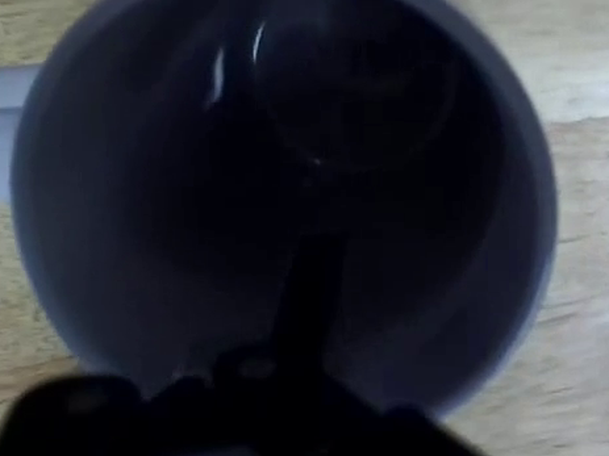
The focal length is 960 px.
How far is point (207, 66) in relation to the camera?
24.0 centimetres

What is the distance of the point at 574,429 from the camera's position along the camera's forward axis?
11.80 inches

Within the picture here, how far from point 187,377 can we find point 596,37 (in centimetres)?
17.5

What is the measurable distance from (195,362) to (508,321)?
57mm

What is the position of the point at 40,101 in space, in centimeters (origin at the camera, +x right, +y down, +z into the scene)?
(-3.8, -1.9, 14.6)

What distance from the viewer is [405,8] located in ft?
0.824

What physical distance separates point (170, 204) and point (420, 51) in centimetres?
8.8

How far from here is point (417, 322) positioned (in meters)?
0.187

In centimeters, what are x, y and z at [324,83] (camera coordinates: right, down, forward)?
(0.6, -4.0, 26.4)

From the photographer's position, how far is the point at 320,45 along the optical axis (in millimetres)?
259

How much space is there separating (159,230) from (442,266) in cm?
5.8

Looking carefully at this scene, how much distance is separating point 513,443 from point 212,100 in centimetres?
14.7

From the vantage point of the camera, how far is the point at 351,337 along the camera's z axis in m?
0.189

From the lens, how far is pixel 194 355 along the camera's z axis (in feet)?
0.583

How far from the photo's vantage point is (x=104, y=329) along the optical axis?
166 mm

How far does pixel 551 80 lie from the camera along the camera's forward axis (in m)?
0.261

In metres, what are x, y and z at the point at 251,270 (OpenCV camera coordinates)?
(-0.011, 0.009, 0.216)
